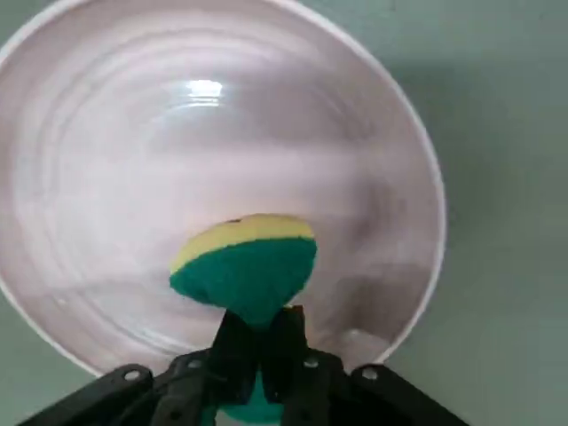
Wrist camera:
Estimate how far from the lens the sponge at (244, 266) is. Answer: 14 cm
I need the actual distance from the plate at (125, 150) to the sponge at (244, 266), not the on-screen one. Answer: 7 cm
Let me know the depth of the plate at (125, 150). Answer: 15 cm
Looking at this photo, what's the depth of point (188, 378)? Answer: 10 cm
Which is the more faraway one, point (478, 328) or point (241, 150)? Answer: point (478, 328)
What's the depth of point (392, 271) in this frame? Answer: 16 cm
